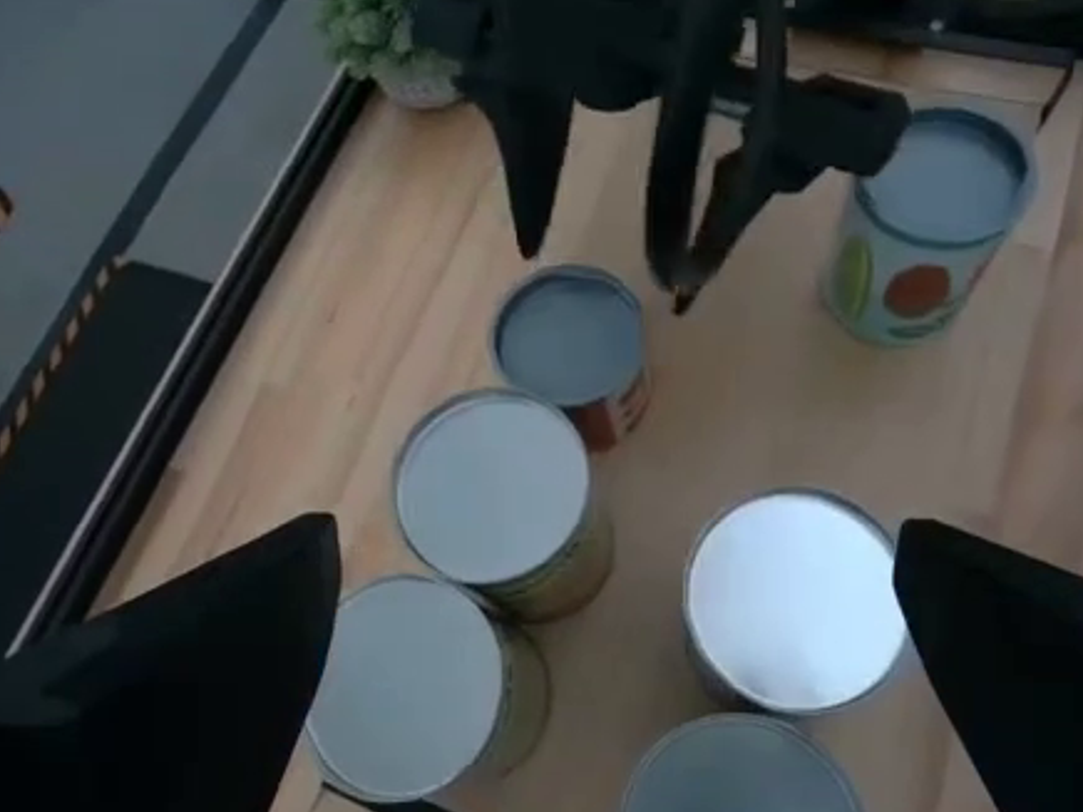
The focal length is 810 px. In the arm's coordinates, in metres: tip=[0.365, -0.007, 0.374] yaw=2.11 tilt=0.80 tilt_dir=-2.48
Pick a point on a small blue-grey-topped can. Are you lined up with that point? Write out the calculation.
Small blue-grey-topped can: at (935, 212)
Where the gripper would land if lowered straight down: (664, 718)
Offset right in the image ≈ 0.112 m
Offset up in the image ≈ 0.170 m
Image right, in the arm's axes = (cos(yaw), sin(yaw)) = (cos(2.11), sin(2.11)) = (-0.513, 0.858)
Image up, in the arm's axes = (-sin(yaw), cos(yaw)) = (-0.858, -0.513)
Move = offset right × image right + offset up × image up = 0.112 × (-0.513, 0.858) + 0.170 × (-0.858, -0.513) = (-0.203, 0.009) m
Target = tip + move = (0.365, -0.007) + (-0.203, 0.009) = (0.162, 0.002) m
Length of the move = √((-0.203)² + 0.009²) = 0.203 m
Lined up (within 0.02 m)? 0.203 ≥ 0.02, so no
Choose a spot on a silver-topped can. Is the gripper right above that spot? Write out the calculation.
Silver-topped can: at (791, 604)
Where the gripper would land if lowered straight down: (664, 718)
Offset right in the image ≈ 0.041 m
Offset up in the image ≈ 0.023 m
Image right, in the arm's axes = (cos(yaw), sin(yaw)) = (cos(2.11), sin(2.11)) = (-0.513, 0.858)
Image up, in the arm's axes = (-sin(yaw), cos(yaw)) = (-0.858, -0.513)
Move = offset right × image right + offset up × image up = 0.041 × (-0.513, 0.858) + 0.023 × (-0.858, -0.513) = (-0.041, 0.023) m
Target = tip + move = (0.365, -0.007) + (-0.041, 0.023) = (0.324, 0.016) m
Length of the move = √((-0.041)² + 0.023²) = 0.047 m
Lined up (within 0.02 m)? 0.047 ≥ 0.02, so no
